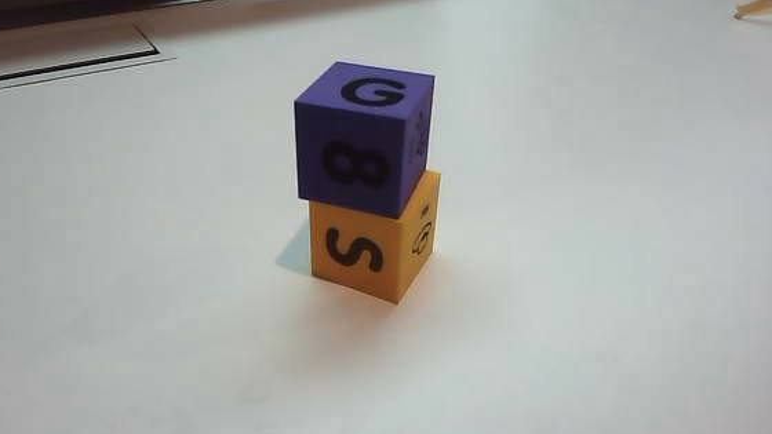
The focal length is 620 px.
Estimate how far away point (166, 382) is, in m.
0.27
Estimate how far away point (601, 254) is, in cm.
34.9
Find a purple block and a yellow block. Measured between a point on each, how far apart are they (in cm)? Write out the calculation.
Purple block: pixel (363, 119), depth ≈ 26.6 cm
Yellow block: pixel (366, 252), depth ≈ 30.6 cm
Gap across the image ≈ 5.9 cm
Depth gap = 30.6 − 26.6 = 4.0 cm
Total distance = √(gap across the image² + depth gap²) = √(5.9² + 4.0²) = 7.1 cm
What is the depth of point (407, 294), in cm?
32.1
